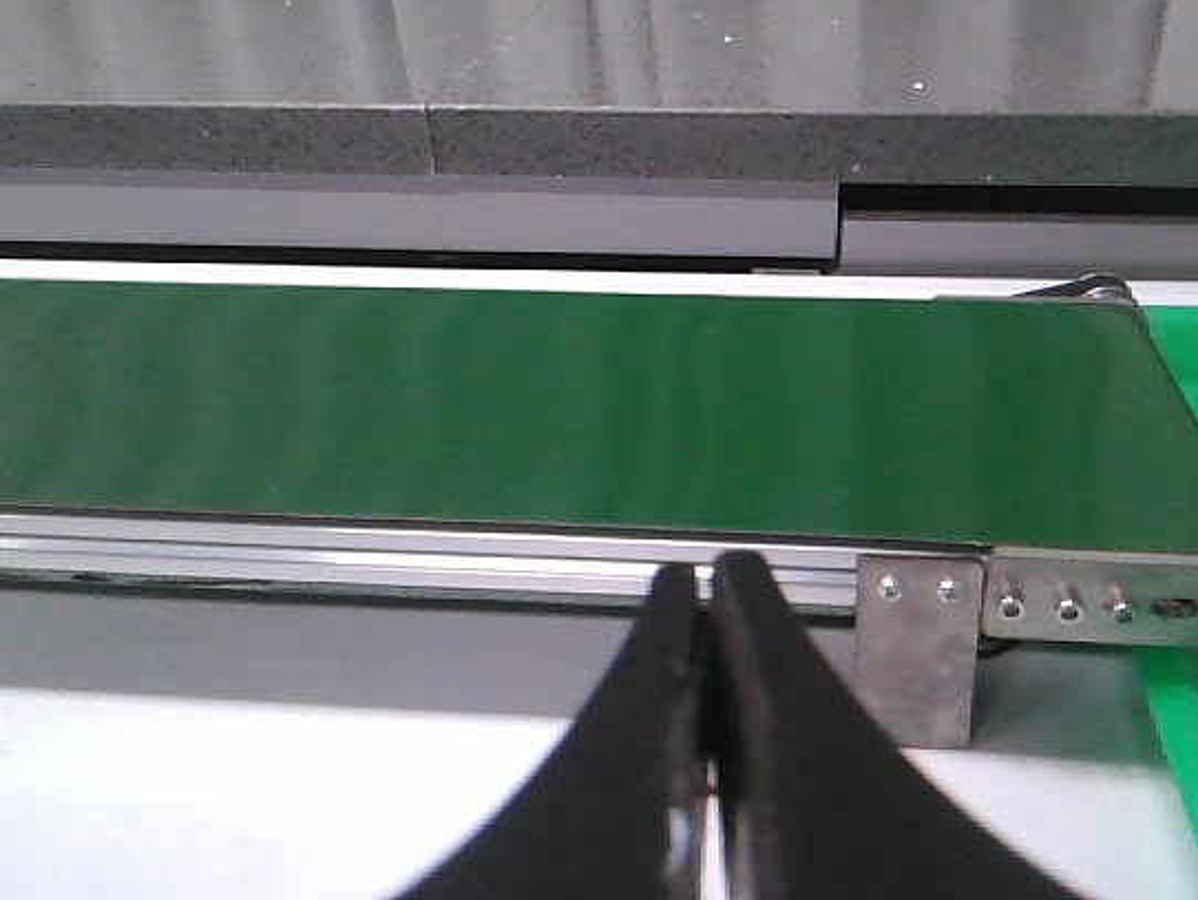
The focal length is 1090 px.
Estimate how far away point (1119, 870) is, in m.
0.285
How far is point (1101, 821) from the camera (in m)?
0.298
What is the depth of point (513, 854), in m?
0.066
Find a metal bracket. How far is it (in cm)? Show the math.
Position in the image: (916, 602)
Opposite edges: (856, 651), (975, 651)
Size in the image = 975 - 856 = 119 px
Real size ≈ 3.3 cm
Depth = focal length × real size / size in the image = 1090 × 3.3 / 119 = 30.2 cm
